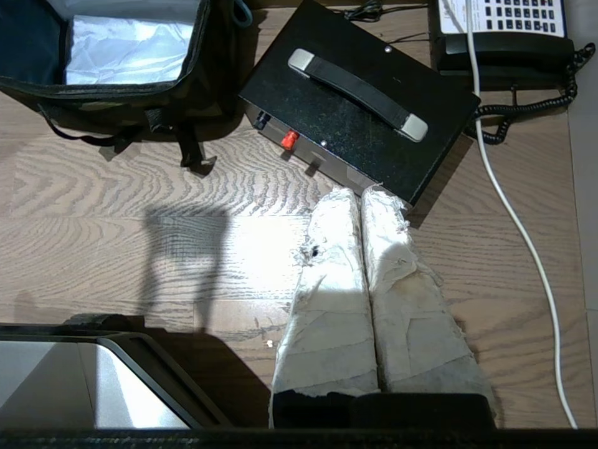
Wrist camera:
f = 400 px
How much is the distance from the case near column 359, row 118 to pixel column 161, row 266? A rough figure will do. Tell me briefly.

About 15 inches apart.

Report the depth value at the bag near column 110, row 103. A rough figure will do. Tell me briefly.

It's roughly 21 inches from the lens.

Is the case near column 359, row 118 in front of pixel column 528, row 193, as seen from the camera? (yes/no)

Yes.

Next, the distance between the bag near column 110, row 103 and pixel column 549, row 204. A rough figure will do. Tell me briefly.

About 26 inches.

